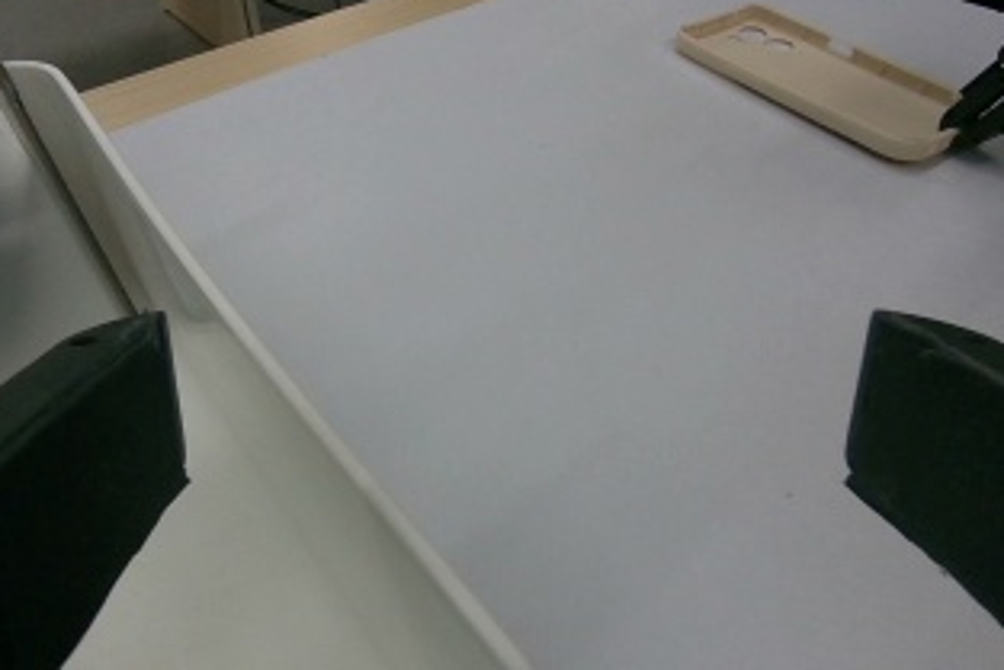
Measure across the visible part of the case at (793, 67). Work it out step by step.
True span ~ 17.0 cm
Opposite edges: (693, 23), (954, 139)
Span in the image = sqrt((954 - 693)**2 + (139 - 23)**2) = 286 px
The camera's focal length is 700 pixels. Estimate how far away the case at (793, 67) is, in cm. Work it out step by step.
Depth = focal length * true span / span in the image = 700 * 17.0 / 286 = 41.6 cm
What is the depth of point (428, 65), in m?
0.434
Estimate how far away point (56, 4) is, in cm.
217.6
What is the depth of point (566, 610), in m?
0.197
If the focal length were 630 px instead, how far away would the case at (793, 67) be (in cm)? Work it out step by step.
Depth = focal length * true span / span in the image = 630 * 17.0 / 286 = 37.4 cm
